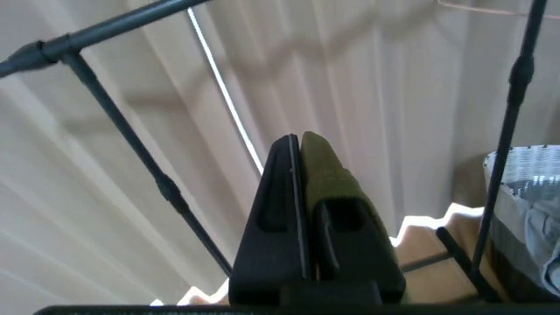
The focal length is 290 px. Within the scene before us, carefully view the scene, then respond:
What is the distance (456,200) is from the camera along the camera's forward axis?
112.7cm

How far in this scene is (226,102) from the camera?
0.700 metres

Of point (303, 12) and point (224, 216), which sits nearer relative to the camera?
point (303, 12)

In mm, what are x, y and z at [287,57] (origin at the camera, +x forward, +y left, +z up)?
(668, -24, 226)

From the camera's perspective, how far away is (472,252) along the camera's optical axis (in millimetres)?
1056

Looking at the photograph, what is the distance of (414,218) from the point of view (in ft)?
3.903

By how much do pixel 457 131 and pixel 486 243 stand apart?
0.360 m

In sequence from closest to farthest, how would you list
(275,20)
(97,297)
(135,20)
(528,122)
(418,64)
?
(135,20) < (275,20) < (418,64) < (528,122) < (97,297)

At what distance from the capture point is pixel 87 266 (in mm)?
1023

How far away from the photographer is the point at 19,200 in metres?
0.811

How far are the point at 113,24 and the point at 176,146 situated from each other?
0.435 metres

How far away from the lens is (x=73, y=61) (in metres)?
0.383

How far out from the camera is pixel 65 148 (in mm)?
734

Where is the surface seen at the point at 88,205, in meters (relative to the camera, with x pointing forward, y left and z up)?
(0.867, 0.575, -0.157)

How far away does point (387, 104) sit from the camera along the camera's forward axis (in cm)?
78.6

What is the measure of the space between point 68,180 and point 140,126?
1.068ft

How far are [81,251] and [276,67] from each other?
35.48 inches

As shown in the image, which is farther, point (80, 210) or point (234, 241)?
point (234, 241)

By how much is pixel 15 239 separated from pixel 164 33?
2.790 ft

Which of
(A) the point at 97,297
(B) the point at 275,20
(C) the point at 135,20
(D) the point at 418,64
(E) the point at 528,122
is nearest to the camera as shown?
(C) the point at 135,20

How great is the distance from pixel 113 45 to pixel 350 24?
522 mm

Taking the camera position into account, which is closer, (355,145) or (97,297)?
(355,145)

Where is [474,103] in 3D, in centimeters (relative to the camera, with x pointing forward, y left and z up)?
(84.1, -58.4, 14.8)
